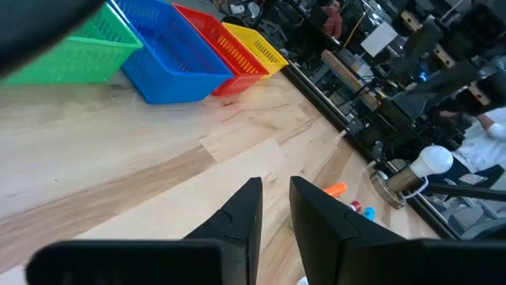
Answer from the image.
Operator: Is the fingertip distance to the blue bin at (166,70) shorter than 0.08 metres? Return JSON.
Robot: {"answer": false}
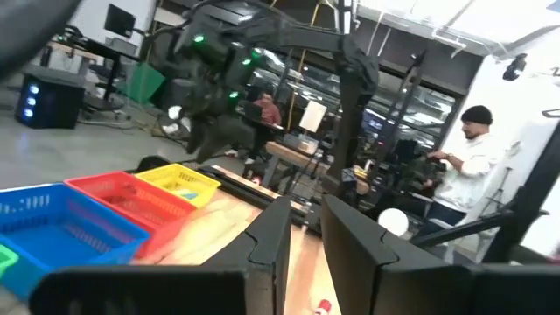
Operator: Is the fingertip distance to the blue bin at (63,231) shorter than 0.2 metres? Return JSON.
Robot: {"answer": false}
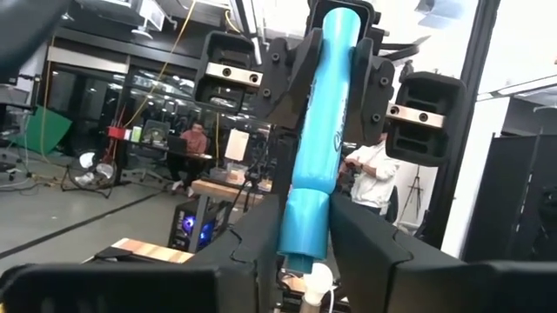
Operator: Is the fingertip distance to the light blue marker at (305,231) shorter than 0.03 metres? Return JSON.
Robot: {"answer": true}
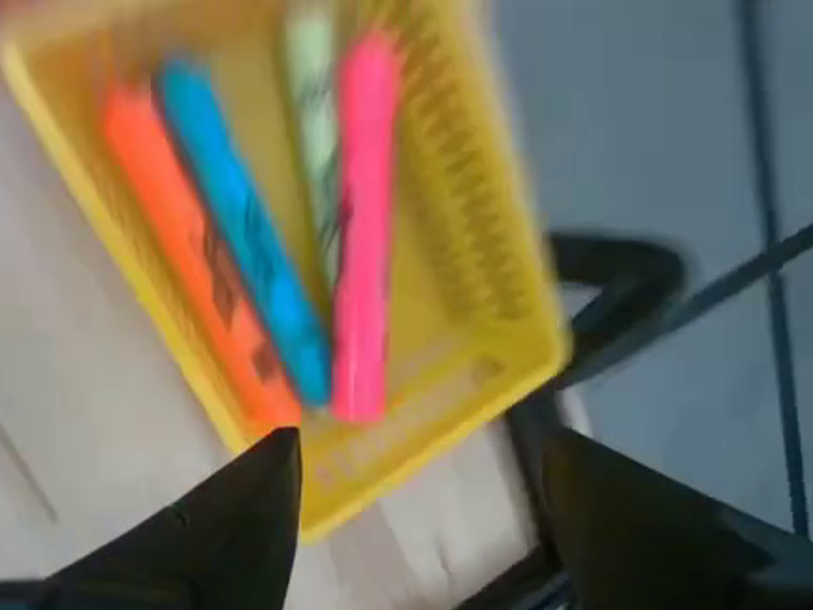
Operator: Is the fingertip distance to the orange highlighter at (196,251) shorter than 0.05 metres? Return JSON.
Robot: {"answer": false}
